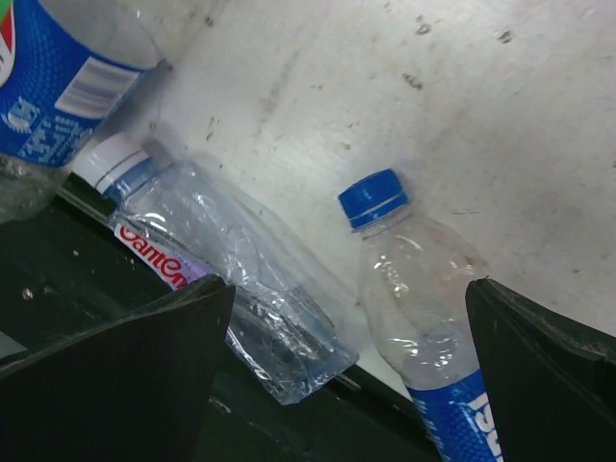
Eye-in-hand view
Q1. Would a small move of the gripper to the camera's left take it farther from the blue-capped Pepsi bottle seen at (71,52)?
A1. no

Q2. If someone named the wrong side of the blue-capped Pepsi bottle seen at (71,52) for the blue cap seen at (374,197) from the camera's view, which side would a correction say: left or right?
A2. right

